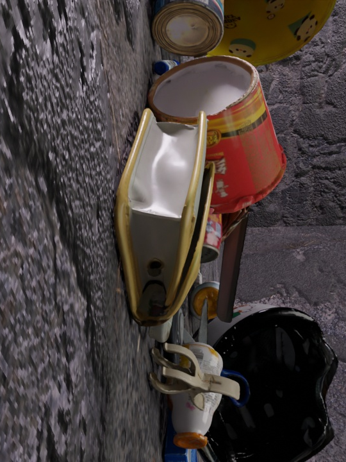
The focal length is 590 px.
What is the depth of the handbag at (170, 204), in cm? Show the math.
Edge pixels: (175, 123), (144, 327)
Physical size ≈ 17.4 cm
Apparent size = sqrt((175 - 144)^2 + (327 - 123)^2) = 206 px
Depth = focal length * physical size / apparent size = 590 * 17.4 / 206 = 49.8 cm
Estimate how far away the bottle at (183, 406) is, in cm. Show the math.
Edge pixels: (210, 345), (180, 447)
Physical size ≈ 11.5 cm
Apparent size = sqrt((210 - 180)^2 + (447 - 345)^2) = 106 px
Depth = focal length * physical size / apparent size = 590 * 11.5 / 106 = 64.0 cm
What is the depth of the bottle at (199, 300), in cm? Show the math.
Edge pixels: (209, 281), (209, 320)
Physical size ≈ 6.9 cm
Apparent size = 320 - 281 = 39 px
Depth = focal length * physical size / apparent size = 590 * 6.9 / 39 = 104.4 cm
